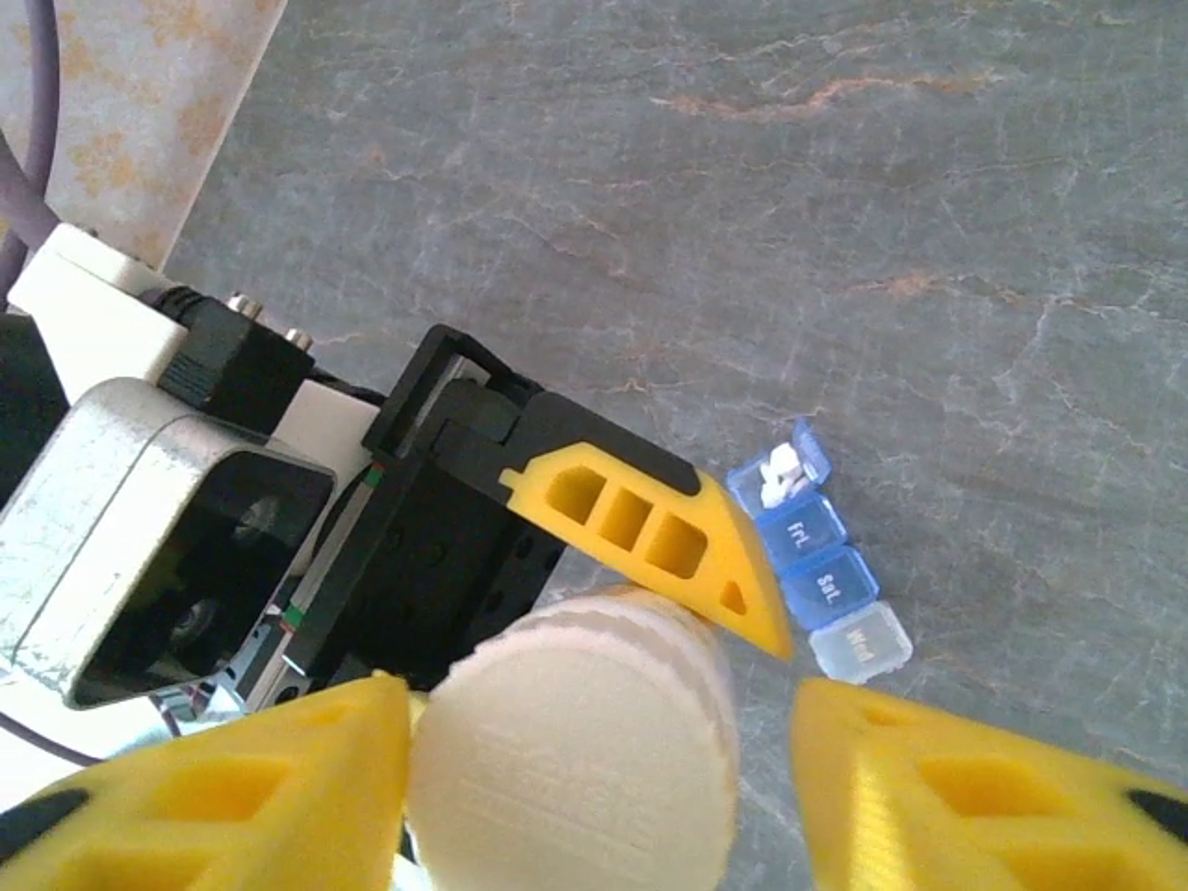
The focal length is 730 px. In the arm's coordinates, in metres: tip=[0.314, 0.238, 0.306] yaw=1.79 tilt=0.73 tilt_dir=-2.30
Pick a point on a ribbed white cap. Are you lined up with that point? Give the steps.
Ribbed white cap: pixel (576, 769)
Spot straight below the gripper: (604, 712)
Offset right in the image: about 0.001 m
Offset up in the image: about -0.005 m
Image right, in the arm's axes = (cos(yaw), sin(yaw)) = (cos(1.79), sin(1.79)) = (-0.217, 0.976)
Image up, in the arm's axes = (-sin(yaw), cos(yaw)) = (-0.976, -0.217)
Move = offset right * image right + offset up * image up = 0.001 * (-0.217, 0.976) + (-0.005) * (-0.976, -0.217) = (0.005, 0.002) m
Goal = tip + move = (0.314, 0.238) + (0.005, 0.002) = (0.319, 0.240) m
Length of the move = sqrt(0.005^2 + 0.002^2) = 0.005 m
Lined up (within 0.02 m)? 0.005 < 0.02, so yes
